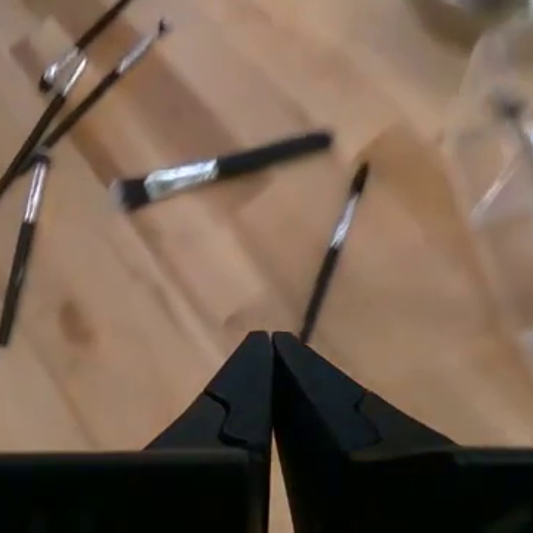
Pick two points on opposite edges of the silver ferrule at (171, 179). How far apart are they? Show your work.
True size: about 4.8 cm
Opposite edges: (145, 189), (216, 164)
Size in the image = sqrt((216 - 145)^2 + (189 - 164)^2) = 75 px
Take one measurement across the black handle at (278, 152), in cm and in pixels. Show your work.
True size: about 7.2 cm
Opposite edges: (219, 169), (332, 138)
Size in the image = sqrt((332 - 219)^2 + (169 - 138)^2) = 117 px
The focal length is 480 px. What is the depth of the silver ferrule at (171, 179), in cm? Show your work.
Distance = focal length * true size / size in the image = 480 * 4.8 / 75 = 30.7 cm
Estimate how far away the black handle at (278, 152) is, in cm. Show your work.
Distance = focal length * true size / size in the image = 480 * 7.2 / 117 = 29.5 cm
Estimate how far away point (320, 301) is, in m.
0.267
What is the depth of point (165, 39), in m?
0.339
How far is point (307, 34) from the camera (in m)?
0.314
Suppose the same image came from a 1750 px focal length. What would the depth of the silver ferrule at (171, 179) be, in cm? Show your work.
Distance = focal length * true size / size in the image = 1750 * 4.8 / 75 = 112.0 cm
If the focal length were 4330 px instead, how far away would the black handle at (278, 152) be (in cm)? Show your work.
Distance = focal length * true size / size in the image = 4330 * 7.2 / 117 = 266.5 cm
